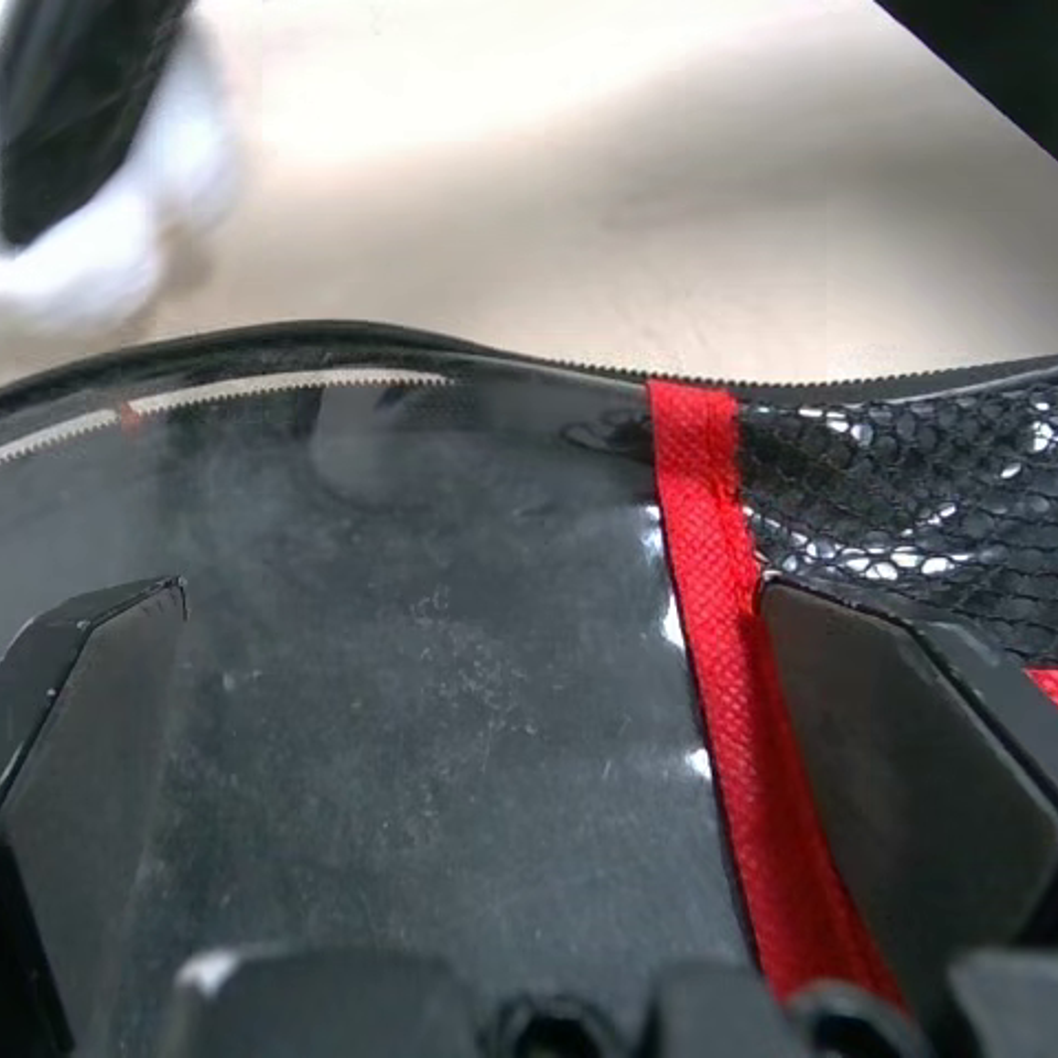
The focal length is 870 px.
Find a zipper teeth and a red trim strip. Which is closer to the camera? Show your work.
Zipper teeth: at (142, 406), depth ~ 13.5 cm
Red trim strip: at (724, 598), depth ~ 10.9 cm
Depths: 10.9 < 13.5
Answer: red trim strip
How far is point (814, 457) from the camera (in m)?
0.11
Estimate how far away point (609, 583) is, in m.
0.11
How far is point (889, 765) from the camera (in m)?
0.08
